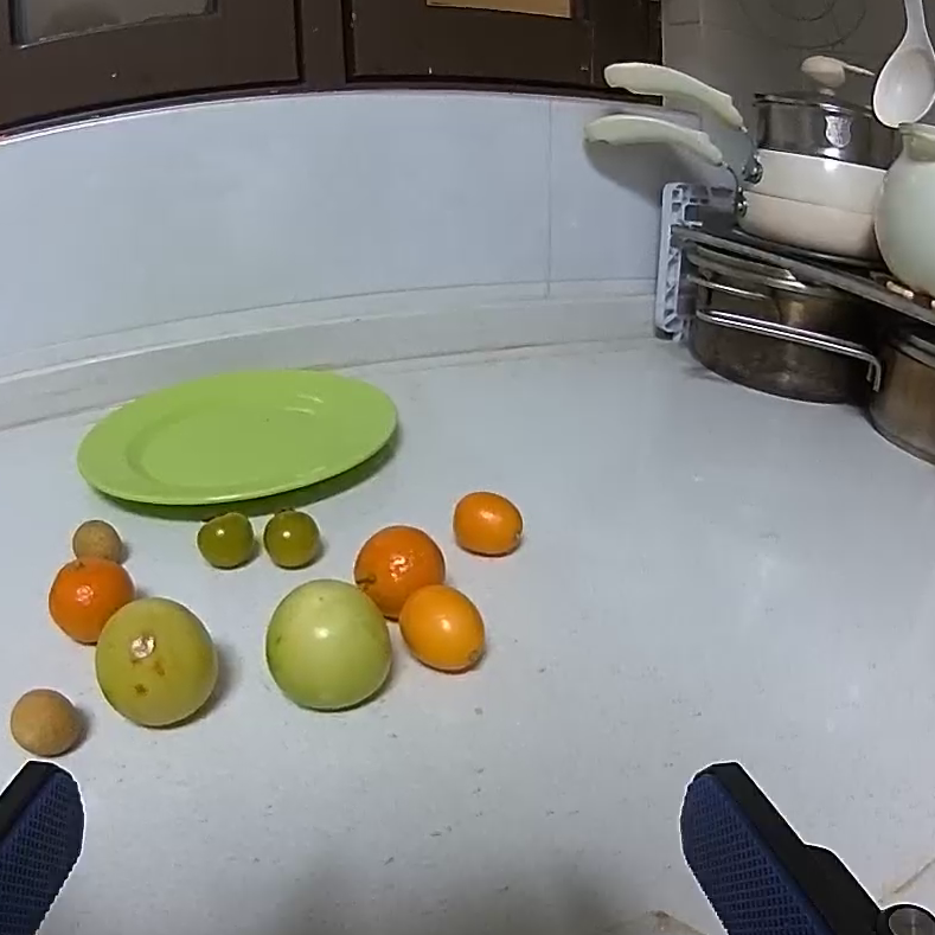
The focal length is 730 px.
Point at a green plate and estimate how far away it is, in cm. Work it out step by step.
Pixel: (229, 437)
Opposite edges: (78, 468), (394, 405)
Size in pixels = √((394 - 78)² + (468 - 405)²) = 322 px
Actual size ≈ 22.1 cm
Depth = focal length × actual size / size in pixels = 730 × 22.1 / 322 = 50.1 cm
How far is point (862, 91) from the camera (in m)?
0.465
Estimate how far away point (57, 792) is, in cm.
9.7
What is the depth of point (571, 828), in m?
0.232
